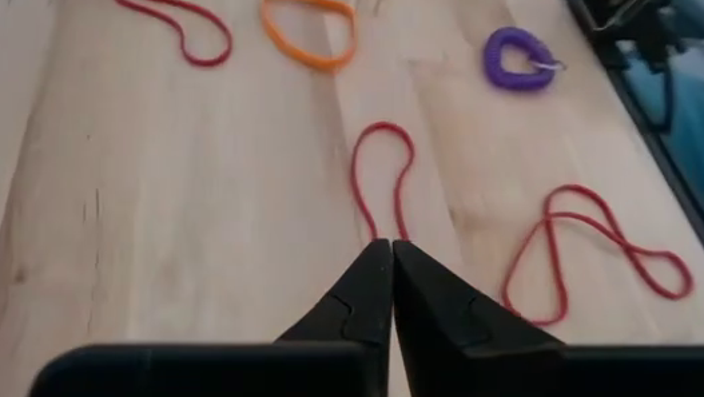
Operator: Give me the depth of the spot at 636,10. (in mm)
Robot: roughly 275 mm
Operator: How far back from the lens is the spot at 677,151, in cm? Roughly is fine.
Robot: roughly 27 cm
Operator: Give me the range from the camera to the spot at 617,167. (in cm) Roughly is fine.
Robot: roughly 25 cm
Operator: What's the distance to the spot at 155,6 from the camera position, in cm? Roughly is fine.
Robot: roughly 23 cm
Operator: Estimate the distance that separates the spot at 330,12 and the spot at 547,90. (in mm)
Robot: roughly 143 mm
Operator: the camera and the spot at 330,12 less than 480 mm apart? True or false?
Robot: true
